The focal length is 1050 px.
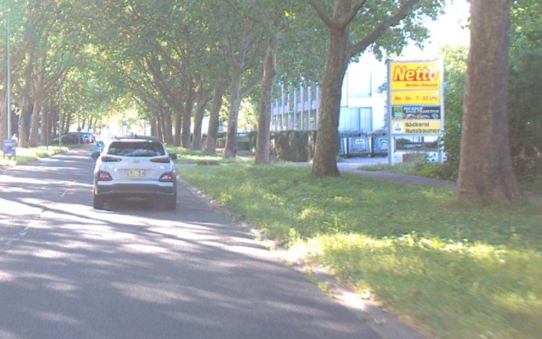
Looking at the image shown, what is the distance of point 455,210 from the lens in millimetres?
18706

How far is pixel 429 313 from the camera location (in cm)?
854

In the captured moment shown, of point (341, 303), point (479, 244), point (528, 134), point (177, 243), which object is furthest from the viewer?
point (528, 134)

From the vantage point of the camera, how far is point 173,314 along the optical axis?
29.7ft

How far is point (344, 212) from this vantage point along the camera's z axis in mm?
18822

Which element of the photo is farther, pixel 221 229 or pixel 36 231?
pixel 221 229

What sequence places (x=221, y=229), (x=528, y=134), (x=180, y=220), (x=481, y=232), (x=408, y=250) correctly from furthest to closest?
(x=528, y=134), (x=180, y=220), (x=221, y=229), (x=481, y=232), (x=408, y=250)

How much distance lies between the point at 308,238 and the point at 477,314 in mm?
7409

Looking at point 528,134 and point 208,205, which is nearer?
point 208,205

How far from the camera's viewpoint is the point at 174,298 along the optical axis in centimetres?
1005

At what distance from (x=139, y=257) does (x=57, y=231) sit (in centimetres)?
399

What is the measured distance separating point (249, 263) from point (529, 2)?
2108 centimetres

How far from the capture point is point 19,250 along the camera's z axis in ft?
45.7

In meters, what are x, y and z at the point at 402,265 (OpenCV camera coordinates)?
(1.35, 0.94, 11.19)

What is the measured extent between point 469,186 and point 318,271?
7.76 metres

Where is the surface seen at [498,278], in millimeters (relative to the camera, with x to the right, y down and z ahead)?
(2090, 958, 10125)

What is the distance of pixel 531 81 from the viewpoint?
1297 inches

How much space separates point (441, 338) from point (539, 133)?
25.7m

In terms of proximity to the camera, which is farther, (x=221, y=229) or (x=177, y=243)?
(x=221, y=229)

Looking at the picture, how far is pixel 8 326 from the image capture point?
8353 mm

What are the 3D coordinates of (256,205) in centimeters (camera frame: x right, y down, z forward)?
(-29, 68, 2128)

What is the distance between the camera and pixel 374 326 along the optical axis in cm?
908

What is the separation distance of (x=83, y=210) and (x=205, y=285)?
11277 millimetres
